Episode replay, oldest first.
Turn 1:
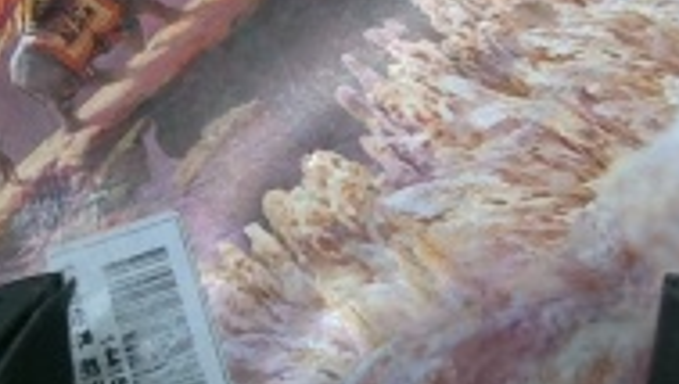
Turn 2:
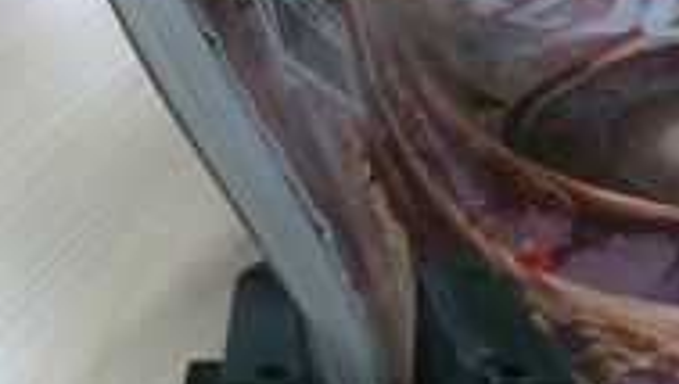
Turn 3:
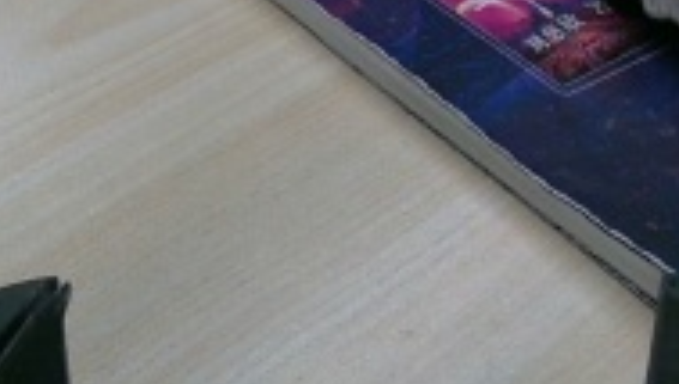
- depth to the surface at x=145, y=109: 18.0 cm
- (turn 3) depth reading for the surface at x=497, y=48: 18.1 cm
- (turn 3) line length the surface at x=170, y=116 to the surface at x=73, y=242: 3.8 cm
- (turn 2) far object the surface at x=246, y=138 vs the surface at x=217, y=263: The surface at x=217, y=263
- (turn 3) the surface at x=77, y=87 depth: 18.4 cm
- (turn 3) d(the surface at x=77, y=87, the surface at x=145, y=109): 1.9 cm
